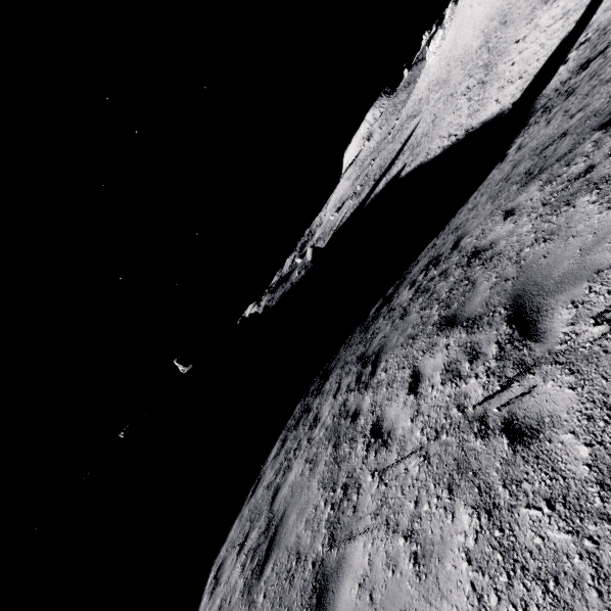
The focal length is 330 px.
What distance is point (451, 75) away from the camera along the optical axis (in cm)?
5715

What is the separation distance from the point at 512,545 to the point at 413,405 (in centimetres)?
246

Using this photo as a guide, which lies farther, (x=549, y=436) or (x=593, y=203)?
(x=593, y=203)

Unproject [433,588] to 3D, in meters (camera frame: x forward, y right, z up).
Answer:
(2.55, 1.03, -2.24)

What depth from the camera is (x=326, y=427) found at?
761 centimetres

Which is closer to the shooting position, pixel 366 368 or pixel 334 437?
pixel 334 437

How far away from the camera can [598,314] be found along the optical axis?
8.76 feet

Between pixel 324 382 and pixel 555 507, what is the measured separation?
942cm

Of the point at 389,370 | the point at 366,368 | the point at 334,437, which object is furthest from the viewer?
the point at 366,368

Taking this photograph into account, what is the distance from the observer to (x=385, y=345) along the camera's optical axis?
770 centimetres

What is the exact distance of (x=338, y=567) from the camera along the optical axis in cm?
392

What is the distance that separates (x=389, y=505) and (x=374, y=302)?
42.1 feet

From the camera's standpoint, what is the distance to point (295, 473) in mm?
7408

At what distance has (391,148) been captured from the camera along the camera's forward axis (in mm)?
76933

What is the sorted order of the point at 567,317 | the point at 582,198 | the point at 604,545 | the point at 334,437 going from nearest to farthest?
the point at 604,545 < the point at 567,317 < the point at 582,198 < the point at 334,437

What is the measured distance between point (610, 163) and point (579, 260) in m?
1.89

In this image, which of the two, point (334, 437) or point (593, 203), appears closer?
point (593, 203)

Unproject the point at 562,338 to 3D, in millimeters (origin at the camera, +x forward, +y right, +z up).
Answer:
(2861, 2305, -299)

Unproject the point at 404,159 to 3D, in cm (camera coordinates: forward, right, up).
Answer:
(6056, 1861, 2700)

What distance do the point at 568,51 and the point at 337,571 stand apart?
30.1 meters

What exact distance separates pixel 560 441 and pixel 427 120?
69.8 meters

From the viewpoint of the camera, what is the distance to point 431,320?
6127 millimetres

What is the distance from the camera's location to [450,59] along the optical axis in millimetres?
61245
